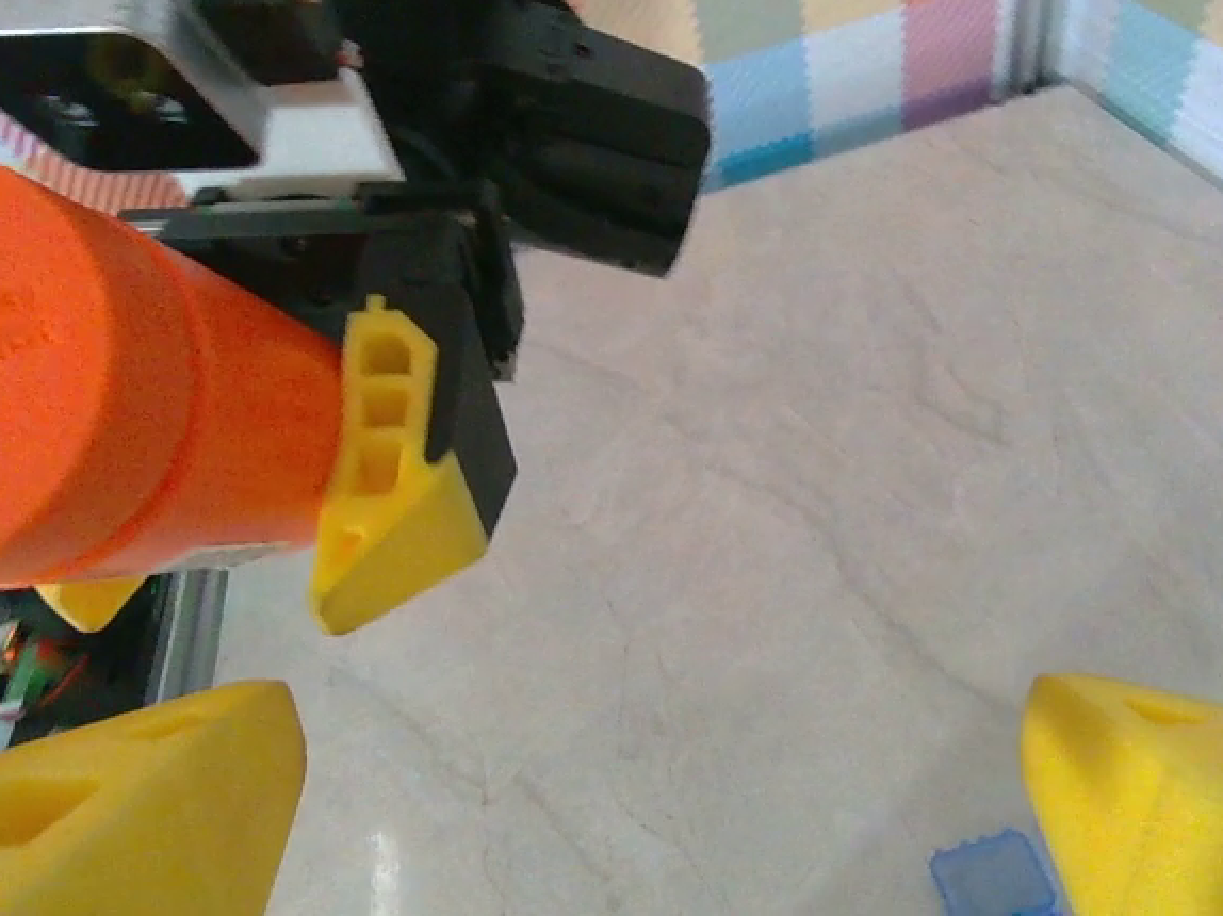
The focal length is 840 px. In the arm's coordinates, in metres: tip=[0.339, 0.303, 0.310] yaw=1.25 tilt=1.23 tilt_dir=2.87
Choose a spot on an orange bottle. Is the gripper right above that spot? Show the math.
Orange bottle: at (131, 429)
Spot straight below the gripper: below the picture
Gap right in the picture ≈ -0.058 m
Gap up in the picture ≈ 0.026 m
Picture right, in the arm's axes = (cos(yaw), sin(yaw)) = (cos(1.25), sin(1.25)) = (0.315, 0.949)
Picture up, in the arm's axes = (-sin(yaw), cos(yaw)) = (-0.949, 0.315)
Move = gap right * picture right + gap up * picture up = -0.058 * (0.315, 0.949) + 0.026 * (-0.949, 0.315) = (-0.043, -0.047) m
Target = tip + move = (0.339, 0.303) + (-0.043, -0.047) = (0.296, 0.256) m
Length of the move = sqrt((-0.043)^2 + (-0.047)^2) = 0.064 m
Lined up (within 0.02 m)? 0.064 >= 0.02, so no
